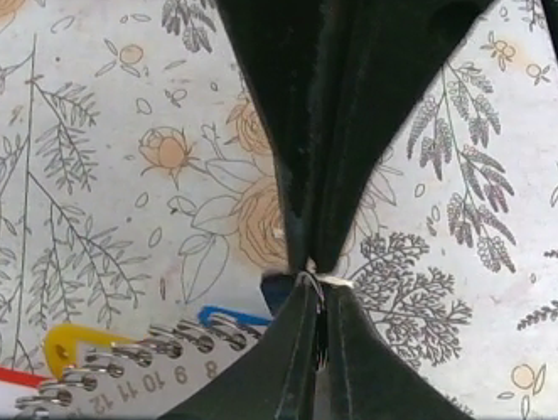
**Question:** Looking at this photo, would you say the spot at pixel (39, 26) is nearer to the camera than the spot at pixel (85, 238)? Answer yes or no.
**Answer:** no

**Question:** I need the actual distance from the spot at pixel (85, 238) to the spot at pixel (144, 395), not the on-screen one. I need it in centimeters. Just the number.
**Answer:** 7.8

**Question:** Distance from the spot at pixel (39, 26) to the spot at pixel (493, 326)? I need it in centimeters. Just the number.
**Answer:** 21.0

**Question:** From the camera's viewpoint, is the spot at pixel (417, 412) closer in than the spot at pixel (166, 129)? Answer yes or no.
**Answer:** yes

